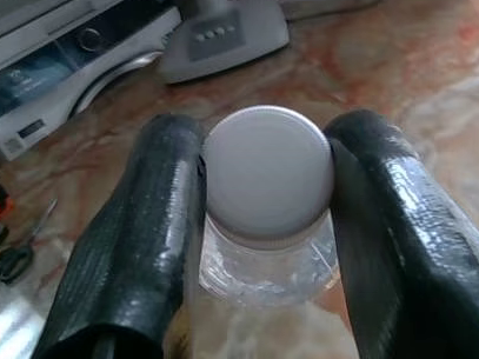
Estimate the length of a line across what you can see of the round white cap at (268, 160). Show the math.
Real span ≈ 2.7 cm
Endpoints: (264, 106), (274, 241)
Span in the image = √((274 − 264)² + (241 − 106)²) = 135 px
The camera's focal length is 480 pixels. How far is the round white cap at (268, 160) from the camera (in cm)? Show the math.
Distance = focal length × real span / span in the image = 480 × 2.7 / 135 = 9.6 cm
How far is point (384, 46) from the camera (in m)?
0.671
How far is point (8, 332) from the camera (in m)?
0.437
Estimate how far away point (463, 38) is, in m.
0.622
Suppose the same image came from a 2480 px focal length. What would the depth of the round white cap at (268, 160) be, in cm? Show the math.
Distance = focal length × real span / span in the image = 2480 × 2.7 / 135 = 49.6 cm
